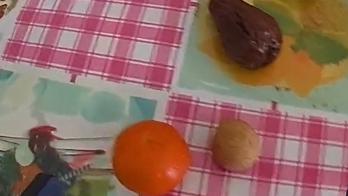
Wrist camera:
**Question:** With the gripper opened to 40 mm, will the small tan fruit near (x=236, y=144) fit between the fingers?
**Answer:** Yes.

